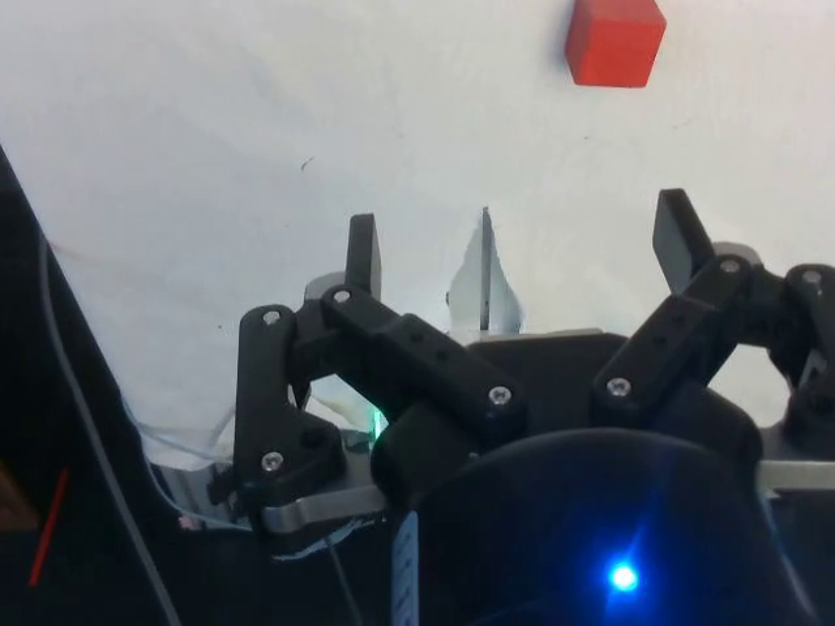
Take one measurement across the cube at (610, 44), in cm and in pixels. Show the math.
Physical span ≈ 7.0 cm
Edge pixels: (564, 44), (660, 44)
Span in the image = 660 - 564 = 96 px
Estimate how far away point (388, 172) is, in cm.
65.1
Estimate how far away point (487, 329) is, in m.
0.785
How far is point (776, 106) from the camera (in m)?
0.622
